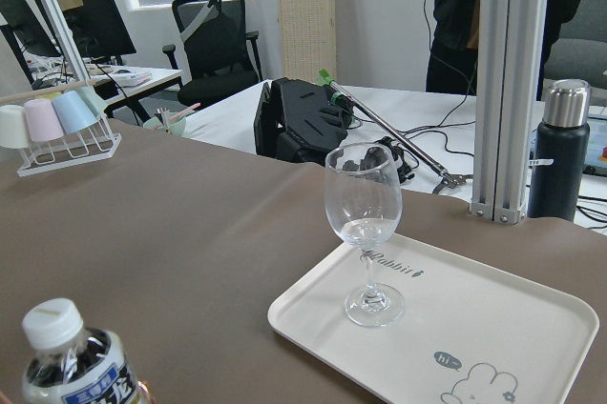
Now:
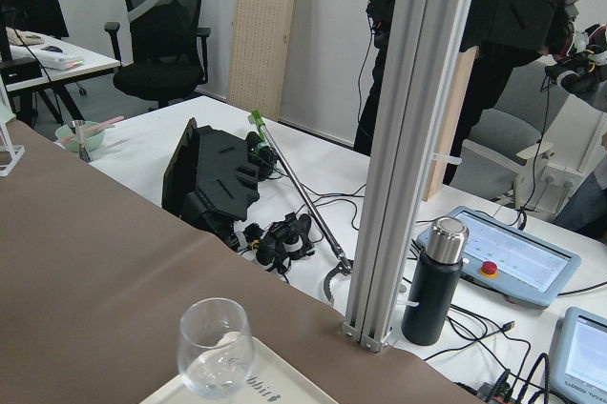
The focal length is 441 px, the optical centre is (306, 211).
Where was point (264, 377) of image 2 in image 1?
[402, 259]
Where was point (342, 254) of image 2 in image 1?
[444, 171]
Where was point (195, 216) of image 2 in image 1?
[290, 155]
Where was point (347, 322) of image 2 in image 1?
[476, 200]
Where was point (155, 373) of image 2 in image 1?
[291, 271]
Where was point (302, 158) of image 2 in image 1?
[378, 106]
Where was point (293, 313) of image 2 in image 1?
[414, 208]
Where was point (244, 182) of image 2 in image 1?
[330, 121]
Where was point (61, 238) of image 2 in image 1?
[173, 190]
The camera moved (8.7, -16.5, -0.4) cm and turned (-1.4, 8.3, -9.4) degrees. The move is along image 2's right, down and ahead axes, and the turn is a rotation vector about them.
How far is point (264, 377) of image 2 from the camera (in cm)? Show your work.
Match in image 1: (402, 259)
Lens distortion: small
Without the rotation = (402, 259) rotated by (1.4, -8.3, 9.4) degrees = (329, 257)
Parallax in y = 257 - 377 = -120 px
Pixels from centre = 257 - 211 = 46 px
Depth = (focal length * move down - pixels from centre * move ahead) / parallax = (441 * (-16.5) - 46 * (-0.4)) / (-120) = (-7276.5 - (-18.4)) / (-120) = -7258.1 / (-120) = 60.5 cm
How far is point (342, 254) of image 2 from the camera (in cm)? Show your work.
Match in image 1: (444, 171)
Lens distortion: small
Without the rotation = (444, 171) rotated by (1.4, -8.3, 9.4) degrees = (382, 179)
Parallax in y = 179 - 254 = -75 px
Pixels from centre = 179 - 211 = -32 px
Depth = (focal length * move down - pixels from centre * move ahead) / parallax = (441 * (-16.5) - (-32) * (-0.4)) / (-75) = (-7276.5 - 12.8) / (-75) = -7289.3 / (-75) = 97.2 cm
